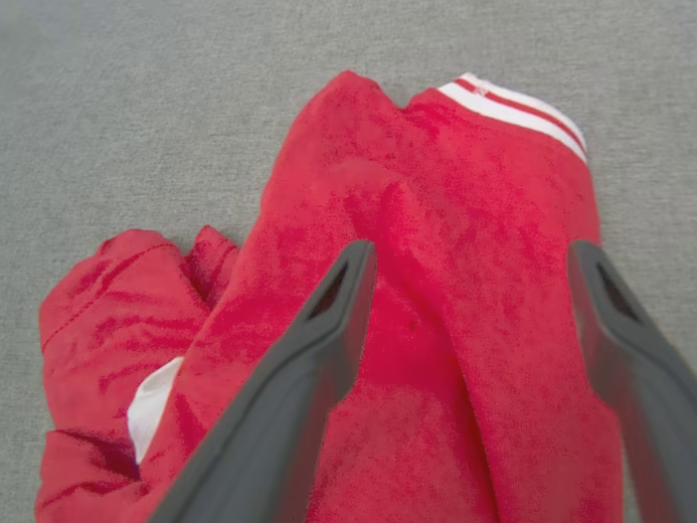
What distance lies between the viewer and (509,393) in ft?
0.478

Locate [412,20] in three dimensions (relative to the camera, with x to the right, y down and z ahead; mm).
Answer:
(32, -127, 250)

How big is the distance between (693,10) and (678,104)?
0.193ft

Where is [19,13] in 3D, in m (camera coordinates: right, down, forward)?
(-0.238, -0.182, 0.399)

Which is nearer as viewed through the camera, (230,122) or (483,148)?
(483,148)

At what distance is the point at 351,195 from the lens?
17.6cm

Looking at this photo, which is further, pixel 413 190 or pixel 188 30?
pixel 188 30

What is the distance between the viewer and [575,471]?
140 mm

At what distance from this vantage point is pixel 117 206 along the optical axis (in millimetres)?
266

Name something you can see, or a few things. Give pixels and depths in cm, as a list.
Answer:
- red cloth [425,271]: 16.2 cm

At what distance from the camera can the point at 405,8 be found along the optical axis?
0.255 metres

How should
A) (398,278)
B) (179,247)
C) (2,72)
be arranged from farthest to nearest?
(2,72) > (179,247) > (398,278)

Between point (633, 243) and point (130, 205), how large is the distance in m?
0.230

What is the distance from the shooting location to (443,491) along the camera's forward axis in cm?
14.4

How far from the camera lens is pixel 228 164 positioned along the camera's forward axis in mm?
251

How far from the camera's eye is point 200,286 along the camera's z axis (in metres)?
0.218

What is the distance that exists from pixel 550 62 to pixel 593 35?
2.7 centimetres

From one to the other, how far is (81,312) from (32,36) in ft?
0.821
